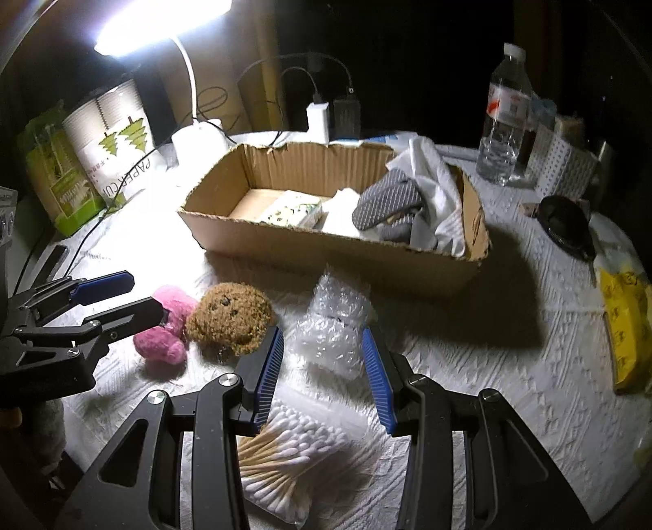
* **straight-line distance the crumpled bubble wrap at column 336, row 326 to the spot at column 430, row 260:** 7.6 cm
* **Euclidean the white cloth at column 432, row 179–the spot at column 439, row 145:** 23.5 cm
